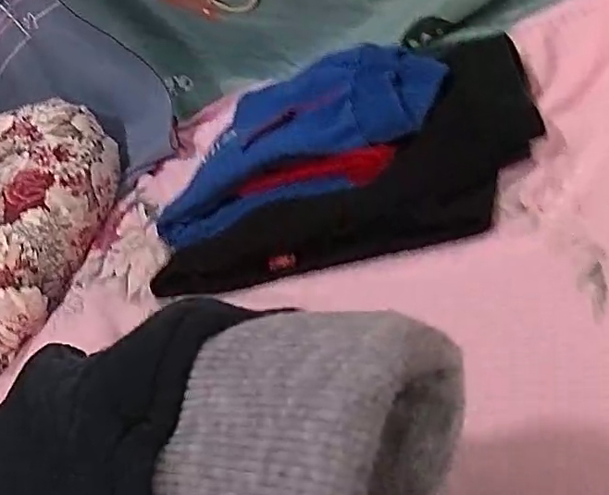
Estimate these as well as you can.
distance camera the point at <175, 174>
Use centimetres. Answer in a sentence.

Measured from the camera, the point at <175, 174> is 65.9 cm away.

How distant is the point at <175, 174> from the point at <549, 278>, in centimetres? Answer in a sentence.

The vector from the point at <549, 278> to the point at <175, 174> has a length of 47.8 cm.

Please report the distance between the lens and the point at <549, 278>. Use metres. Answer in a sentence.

Looking through the camera, the point at <549, 278> is about 0.287 m away.

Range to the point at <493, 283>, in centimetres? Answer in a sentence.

The point at <493, 283> is at a depth of 30.4 cm.

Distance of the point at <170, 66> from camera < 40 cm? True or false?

False

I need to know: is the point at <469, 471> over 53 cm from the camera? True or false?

False

